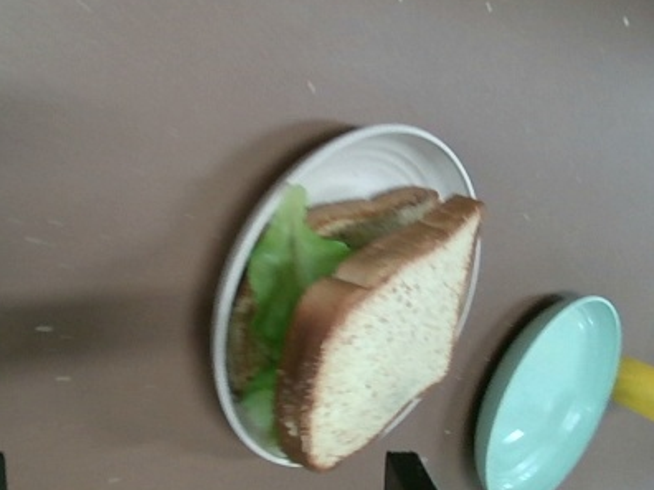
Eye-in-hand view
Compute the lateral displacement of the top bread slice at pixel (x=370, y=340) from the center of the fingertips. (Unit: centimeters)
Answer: Right: 7.1 centimeters
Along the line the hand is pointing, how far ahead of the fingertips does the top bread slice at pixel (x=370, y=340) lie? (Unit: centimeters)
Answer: Approx. 12.9 centimeters
